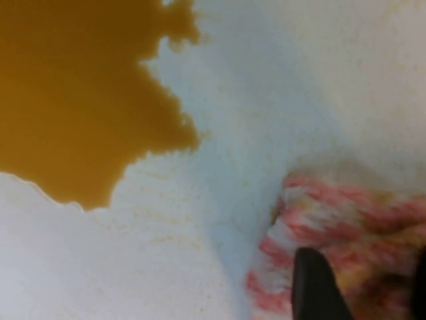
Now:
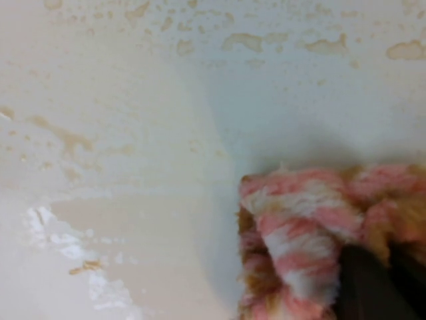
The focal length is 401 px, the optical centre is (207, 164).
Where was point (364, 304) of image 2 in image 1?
on the gripper
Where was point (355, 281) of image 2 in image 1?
on the gripper
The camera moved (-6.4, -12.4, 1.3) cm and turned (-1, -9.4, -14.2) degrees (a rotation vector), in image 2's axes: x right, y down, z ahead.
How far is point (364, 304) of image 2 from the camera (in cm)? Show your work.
In image 1: it moves with the camera, so can't triangulate
Estimated depth ≈ 8.3 cm
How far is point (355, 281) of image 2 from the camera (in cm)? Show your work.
In image 1: it moves with the camera, so can't triangulate
Estimated depth ≈ 9.5 cm
